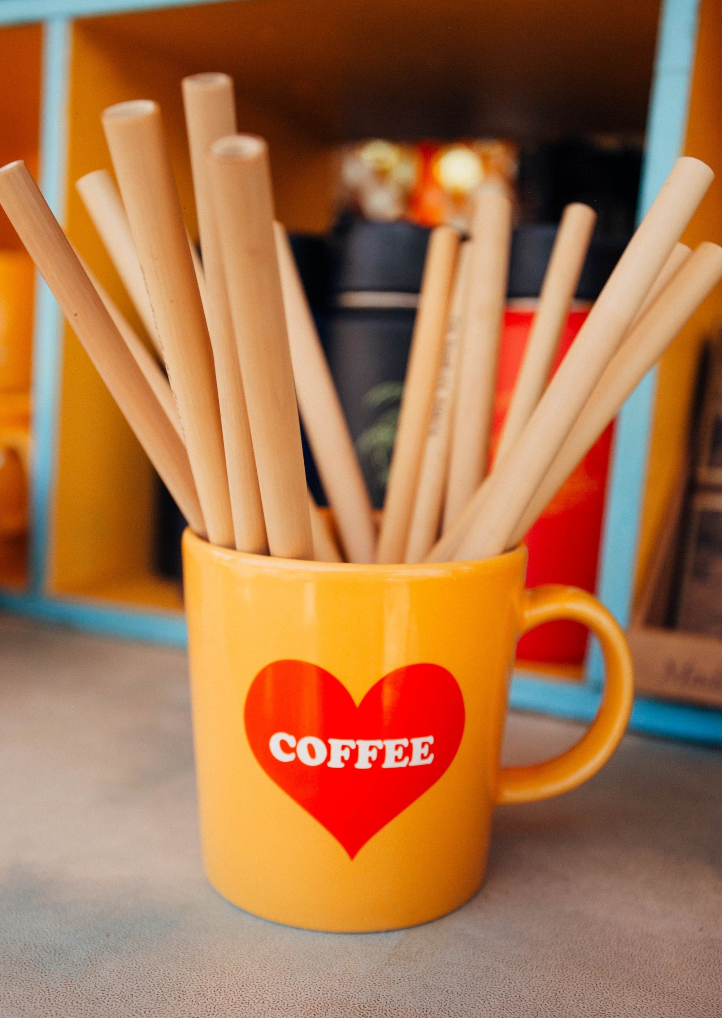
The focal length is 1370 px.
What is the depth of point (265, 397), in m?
0.31
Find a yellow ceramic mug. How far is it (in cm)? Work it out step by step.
Position in the image: (366, 729)
Edges: (201, 811), (605, 610)
Apparent span = √((605 − 201)² + (811 − 610)²) = 451 px
Physical span ≈ 11.5 cm
Depth = focal length × physical span ÷ apparent span = 1370 × 11.5 ÷ 451 = 34.9 cm
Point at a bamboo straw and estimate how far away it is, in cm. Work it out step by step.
Position in the image: (218, 315)
Edges: (198, 74), (247, 551)
Apparent span = √((247 − 198)² + (551 − 74)²) = 480 px
Physical span ≈ 11.1 cm
Depth = focal length × physical span ÷ apparent span = 1370 × 11.1 ÷ 480 = 31.7 cm
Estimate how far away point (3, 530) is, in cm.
57.0
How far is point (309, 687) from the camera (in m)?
0.34
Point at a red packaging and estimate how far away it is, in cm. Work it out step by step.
Position in the image: (568, 507)
Edges: (531, 299), (574, 663)
Apparent span = √((574 − 531)² + (663 − 299)²) = 367 px
Physical span ≈ 13.3 cm
Depth = focal length × physical span ÷ apparent span = 1370 × 13.3 ÷ 367 = 49.6 cm
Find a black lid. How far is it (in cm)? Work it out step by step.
Position in the image: (539, 258)
Edges: (509, 261), (617, 261)
Apparent span = 617 − 509 = 108 px
Physical span ≈ 3.9 cm
Depth = focal length × physical span ÷ apparent span = 1370 × 3.9 ÷ 108 = 49.5 cm
